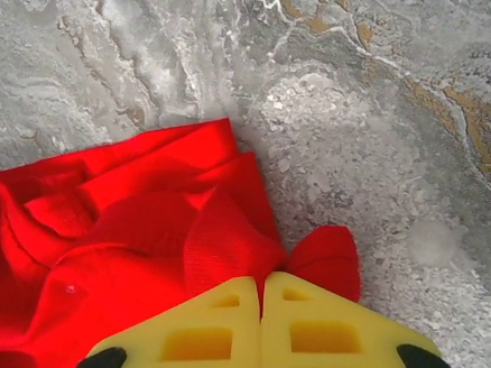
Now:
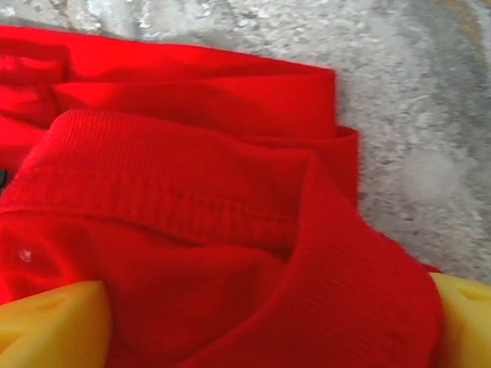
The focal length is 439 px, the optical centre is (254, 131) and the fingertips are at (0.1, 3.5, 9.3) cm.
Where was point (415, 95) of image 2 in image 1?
[411, 177]
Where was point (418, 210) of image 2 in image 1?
[426, 271]
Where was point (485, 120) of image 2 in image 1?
[470, 194]
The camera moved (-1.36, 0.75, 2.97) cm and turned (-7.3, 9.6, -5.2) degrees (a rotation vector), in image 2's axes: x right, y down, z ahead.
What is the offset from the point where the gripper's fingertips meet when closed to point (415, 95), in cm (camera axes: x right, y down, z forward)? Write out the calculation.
In image 1: (411, 177)
Lens distortion: small
With the camera's turn undone = (411, 177) rotated by (7.3, -9.6, 5.2) degrees = (329, 130)
Shift in x = 329 - 415 = -86 px
Pixels from centre = 329 - 254 = 75 px
Depth = (focal length · move right - pixels from centre · move ahead) / shift = (439 · (-1.36) - 75 · 2.97) / (-86) = (-597.04 - 222.75) / (-86) = -819.79 / (-86) = 9.5 cm
Right of the camera = (x - centre x) · depth / focal length = (415 - 254) · 9.5 / 439 = 3.5 cm
Down from the camera = (y - centre y) · depth / focal length = (95 - 131) · 9.5 / 439 = -0.8 cm
Offset = (right, down, depth) - fingertips = (3.5, -0.8, 9.5) - (0.1, 3.5, 9.3) = (3.4, -4.3, 0.2) cm
Would the fingertips close on that exact spot? no
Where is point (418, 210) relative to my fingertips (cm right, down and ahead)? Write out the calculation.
In image 1: (426, 271)
Lens distortion: small
With the camera's turn undone = (426, 271) rotated by (7.3, -9.6, 5.2) degrees = (332, 217)
Shift in x = 332 - 418 = -86 px
Pixels from centre = 332 - 254 = 78 px
Depth = (focal length · move right - pixels from centre · move ahead) / shift = (439 · (-1.36) - 78 · 2.97) / (-86) = (-597.04 - 231.66) / (-86) = -828.7 / (-86) = 9.6 cm
Right of the camera = (x - centre x) · depth / focal length = (418 - 254) · 9.6 / 439 = 3.6 cm
Down from the camera = (y - centre y) · depth / focal length = (210 - 131) · 9.6 / 439 = 1.7 cm
Offset = (right, down, depth) - fingertips = (3.6, 1.7, 9.6) - (0.1, 3.5, 9.3) = (3.5, -1.8, 0.3) cm
Would the fingertips close on that exact spot? maybe
